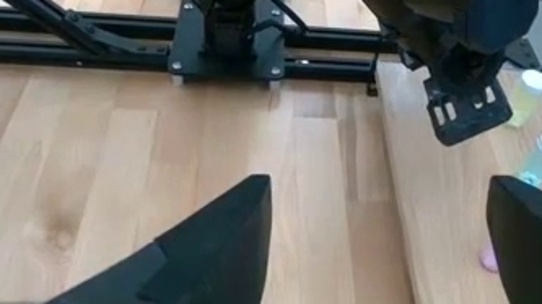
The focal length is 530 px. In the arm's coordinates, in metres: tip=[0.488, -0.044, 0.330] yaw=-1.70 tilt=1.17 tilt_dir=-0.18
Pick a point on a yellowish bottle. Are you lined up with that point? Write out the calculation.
Yellowish bottle: pixel (528, 93)
Going straight down, the gripper lands: below the image
Offset right in the image ≈ 0.210 m
Offset up in the image ≈ 0.316 m
Image right, in the arm's axes = (cos(yaw), sin(yaw)) = (cos(-1.70), sin(-1.70)) = (-0.129, -0.992)
Image up, in the arm's axes = (-sin(yaw), cos(yaw)) = (0.992, -0.129)
Move = offset right × image right + offset up × image up = 0.210 × (-0.129, -0.992) + 0.316 × (0.992, -0.129) = (0.286, -0.249) m
Target = tip + move = (0.488, -0.044) + (0.286, -0.249) = (0.774, -0.293) m
Length of the move = √(0.286² + (-0.249)²) = 0.379 m
Lined up (within 0.02 m)? 0.379 ≥ 0.02, so no
